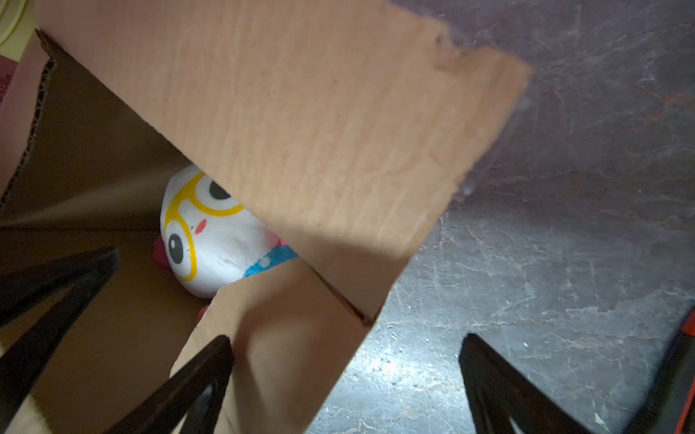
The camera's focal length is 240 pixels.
Measured from the camera, the point at column 525, row 105 is 20.6 cm away.
From the viewpoint of this photo, the point at column 131, row 167 is 19.0 cm away.
From where the picture was taken, the point at column 626, row 328 is about 17.7 cm away.
The point at column 460, row 236 lies at roughly 21.4 cm from the camera.
In this image, the depth of the point at column 603, row 169 is roughly 18.7 cm.
From where the picture was taken, the point at column 186, row 286 is about 20.3 cm away.
The point at column 540, row 164 sits 20.0 cm from the camera.
A straight line from the point at column 540, row 164 to the point at column 626, row 328 would be 12.6 cm long.
